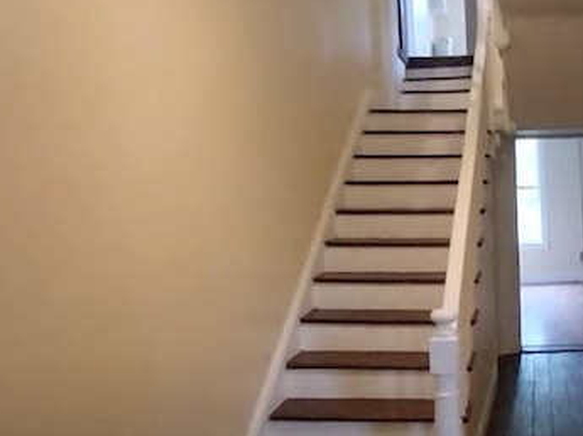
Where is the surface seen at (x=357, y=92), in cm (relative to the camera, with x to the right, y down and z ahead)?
(41, -78, 566)

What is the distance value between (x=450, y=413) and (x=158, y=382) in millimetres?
1081

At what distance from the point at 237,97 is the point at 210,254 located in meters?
0.67

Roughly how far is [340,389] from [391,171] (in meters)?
1.76

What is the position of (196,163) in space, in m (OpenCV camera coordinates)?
(-0.30, -0.17, 2.91)

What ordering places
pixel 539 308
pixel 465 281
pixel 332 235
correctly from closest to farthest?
pixel 465 281 < pixel 332 235 < pixel 539 308

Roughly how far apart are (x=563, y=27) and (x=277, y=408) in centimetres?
252

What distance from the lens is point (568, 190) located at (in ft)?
38.0

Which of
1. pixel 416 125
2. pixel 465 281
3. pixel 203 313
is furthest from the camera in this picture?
pixel 416 125

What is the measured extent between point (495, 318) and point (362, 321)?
2889 mm

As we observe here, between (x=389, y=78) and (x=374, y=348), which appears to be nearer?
(x=374, y=348)

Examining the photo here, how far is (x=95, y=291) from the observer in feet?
7.13

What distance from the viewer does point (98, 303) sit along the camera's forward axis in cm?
219

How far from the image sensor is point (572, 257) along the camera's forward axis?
11725 millimetres

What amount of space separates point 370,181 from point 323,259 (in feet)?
2.41

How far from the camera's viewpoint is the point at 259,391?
11.9ft

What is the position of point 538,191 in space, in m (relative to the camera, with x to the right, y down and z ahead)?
(3.16, -0.33, 11.74)

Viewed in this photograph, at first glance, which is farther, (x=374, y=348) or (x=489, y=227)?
(x=489, y=227)

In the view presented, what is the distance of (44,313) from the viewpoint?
1.93 meters

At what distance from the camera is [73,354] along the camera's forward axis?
2062mm

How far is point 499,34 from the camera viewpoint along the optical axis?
4.54 metres

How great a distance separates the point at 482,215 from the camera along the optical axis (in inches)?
193

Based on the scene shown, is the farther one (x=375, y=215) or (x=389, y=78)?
(x=389, y=78)
